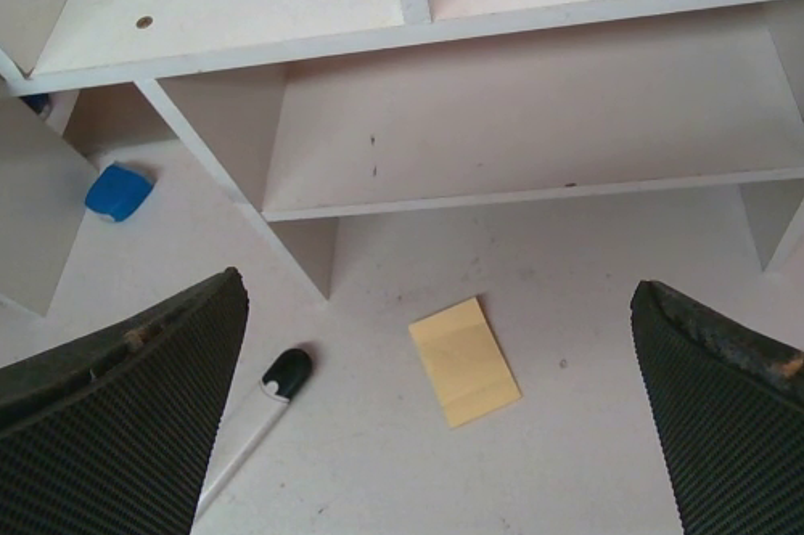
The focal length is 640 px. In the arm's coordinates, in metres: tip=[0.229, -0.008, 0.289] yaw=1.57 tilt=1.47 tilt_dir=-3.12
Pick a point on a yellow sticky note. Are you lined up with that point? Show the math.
Yellow sticky note: at (467, 368)
Going straight down, the gripper lands at: (528, 503)
Error right in the picture ≈ -0.036 m
Error up in the picture ≈ 0.084 m
Picture right, in the arm's axes = (cos(yaw), sin(yaw)) = (cos(1.57), sin(1.57)) = (0.001, 1.000)
Picture up, in the arm's axes = (-sin(yaw), cos(yaw)) = (-1.000, 0.001)
Move = error right · picture right + error up · picture up = -0.036 · (0.001, 1.000) + 0.084 · (-1.000, 0.001) = (-0.084, -0.036) m
Target = tip + move = (0.229, -0.008) + (-0.084, -0.036) = (0.145, -0.044) m
Length of the move = √((-0.084)² + (-0.036)²) = 0.091 m
Lined up (within 0.02 m)? 0.091 ≥ 0.02, so no
